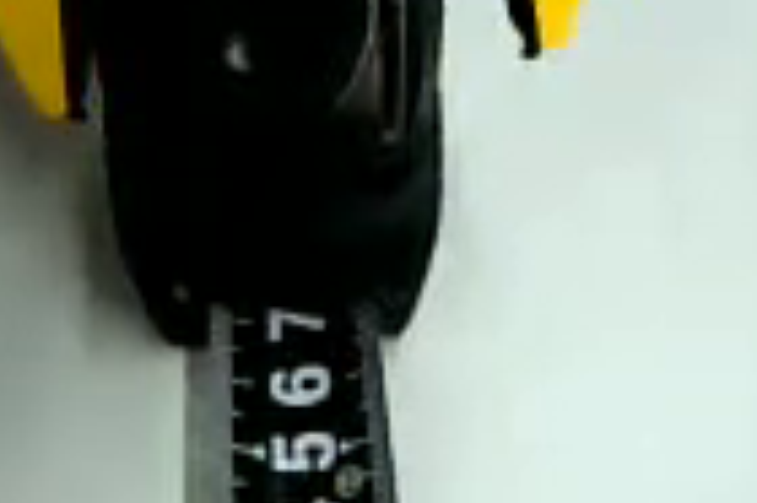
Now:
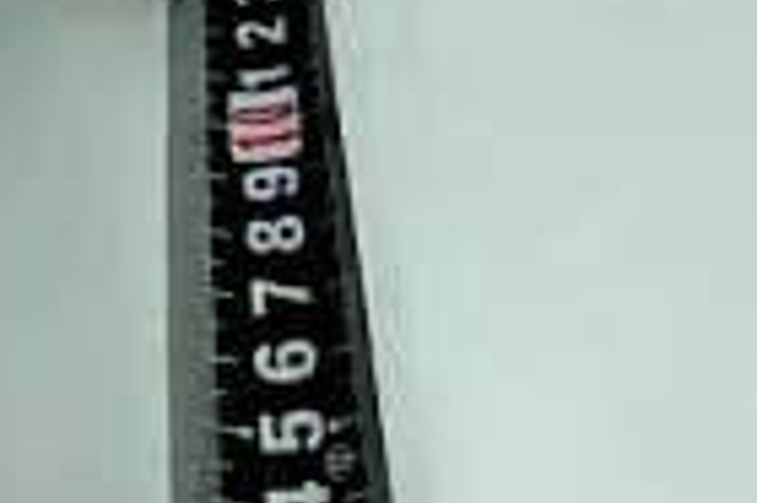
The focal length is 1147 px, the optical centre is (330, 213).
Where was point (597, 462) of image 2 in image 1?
out of view
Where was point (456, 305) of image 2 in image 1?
out of view
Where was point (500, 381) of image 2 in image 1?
out of view
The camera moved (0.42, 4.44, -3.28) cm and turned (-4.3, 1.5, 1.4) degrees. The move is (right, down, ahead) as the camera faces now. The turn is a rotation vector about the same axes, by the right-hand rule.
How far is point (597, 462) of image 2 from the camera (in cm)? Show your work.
In image 1: out of view, so can't triangulate
Depth by eye ≈ 15.1 cm
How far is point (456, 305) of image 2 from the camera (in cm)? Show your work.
In image 1: out of view, so can't triangulate
Depth by eye ≈ 16.6 cm
